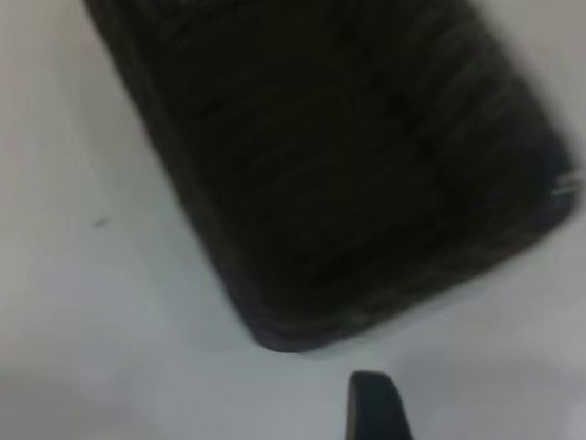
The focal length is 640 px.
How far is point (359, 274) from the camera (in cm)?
41.8
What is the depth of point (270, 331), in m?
0.323
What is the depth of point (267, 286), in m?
0.340
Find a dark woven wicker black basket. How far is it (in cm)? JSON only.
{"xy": [333, 158], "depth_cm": 43.9}
